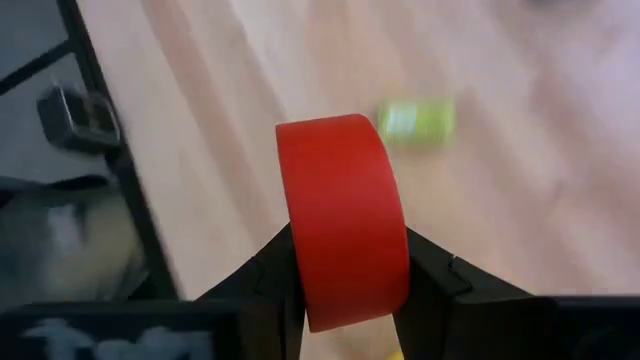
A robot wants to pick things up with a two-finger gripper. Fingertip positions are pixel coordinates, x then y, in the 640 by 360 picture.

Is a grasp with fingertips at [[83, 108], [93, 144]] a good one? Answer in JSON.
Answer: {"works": false, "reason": "too_narrow"}

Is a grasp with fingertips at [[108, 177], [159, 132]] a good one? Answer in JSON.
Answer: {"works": false, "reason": "misses"}

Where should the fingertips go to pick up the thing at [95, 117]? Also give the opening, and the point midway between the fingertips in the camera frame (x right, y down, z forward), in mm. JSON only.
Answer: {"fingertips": [[87, 86], [90, 166]], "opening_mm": 70, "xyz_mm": [-193, -46, 271]}

